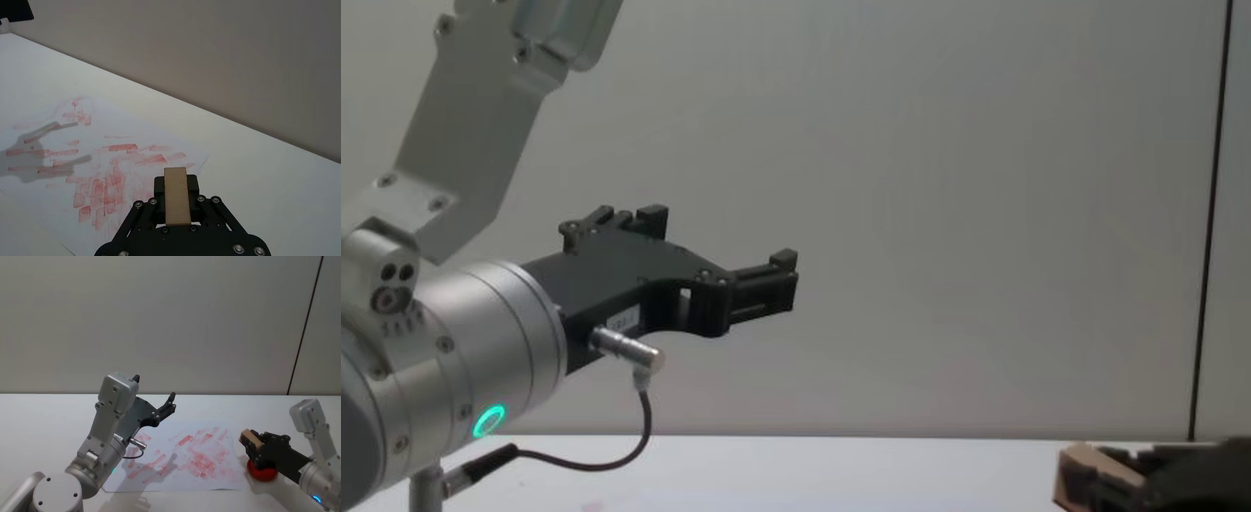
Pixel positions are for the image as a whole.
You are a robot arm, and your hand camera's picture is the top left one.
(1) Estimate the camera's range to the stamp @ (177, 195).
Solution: Depth: 144mm.
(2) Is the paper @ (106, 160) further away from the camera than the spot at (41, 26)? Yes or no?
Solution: no
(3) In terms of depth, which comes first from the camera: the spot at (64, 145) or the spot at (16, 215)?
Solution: I'd say the spot at (16, 215).
